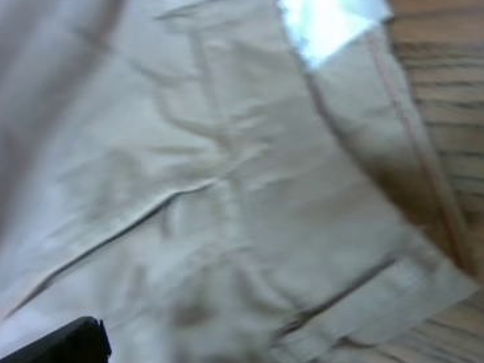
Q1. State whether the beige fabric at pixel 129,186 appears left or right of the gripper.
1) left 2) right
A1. 1

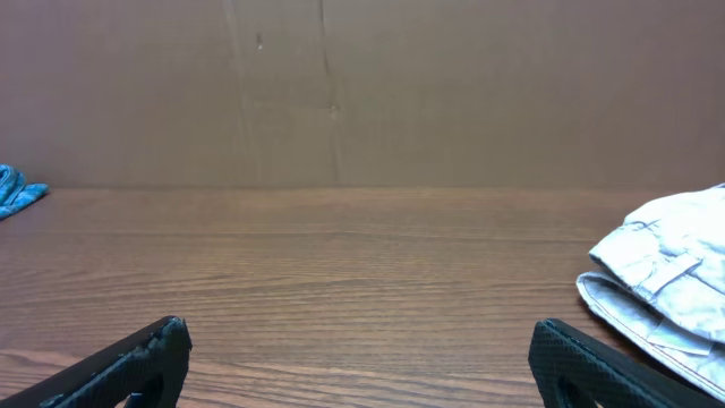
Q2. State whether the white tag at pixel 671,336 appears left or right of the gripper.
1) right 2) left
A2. 1

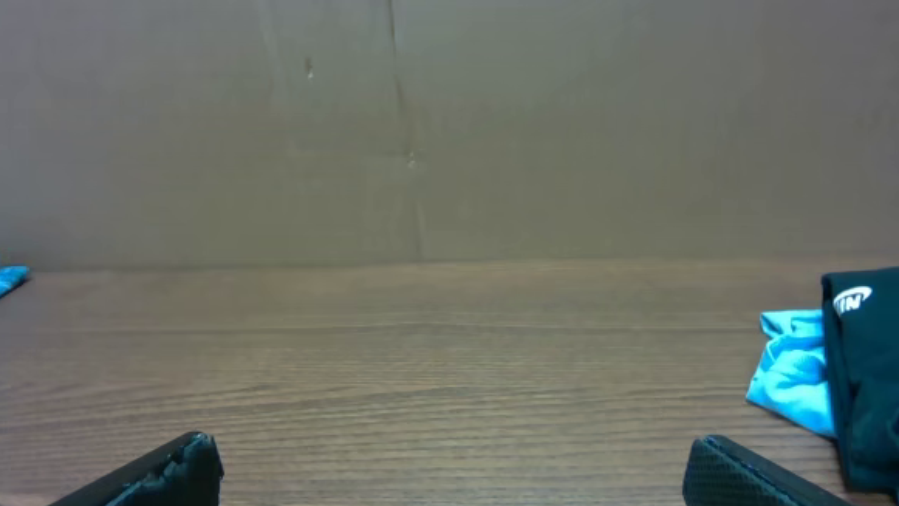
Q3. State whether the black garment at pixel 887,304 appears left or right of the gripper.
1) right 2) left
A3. 1

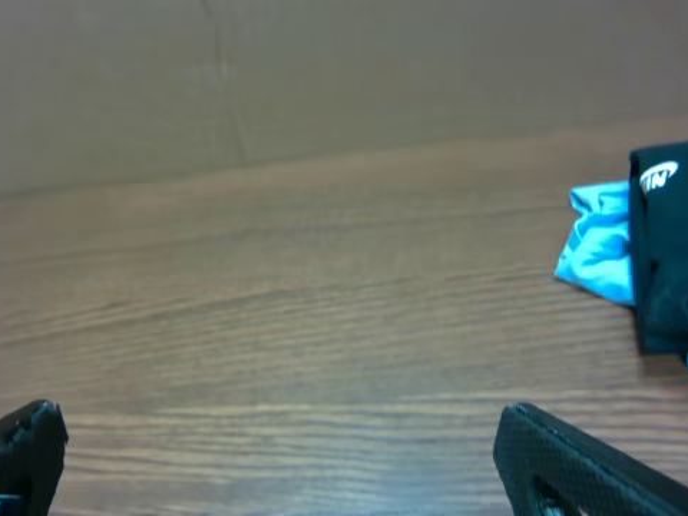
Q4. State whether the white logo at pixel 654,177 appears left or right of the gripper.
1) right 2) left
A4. 1

